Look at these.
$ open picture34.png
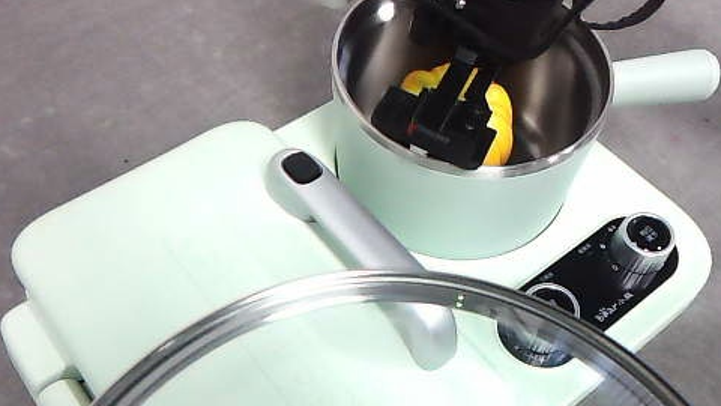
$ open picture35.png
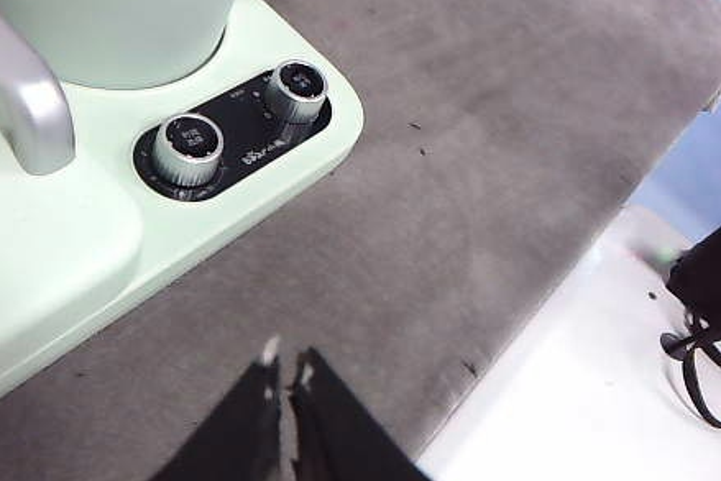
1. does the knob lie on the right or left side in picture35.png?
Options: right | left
left
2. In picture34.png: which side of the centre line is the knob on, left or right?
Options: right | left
right
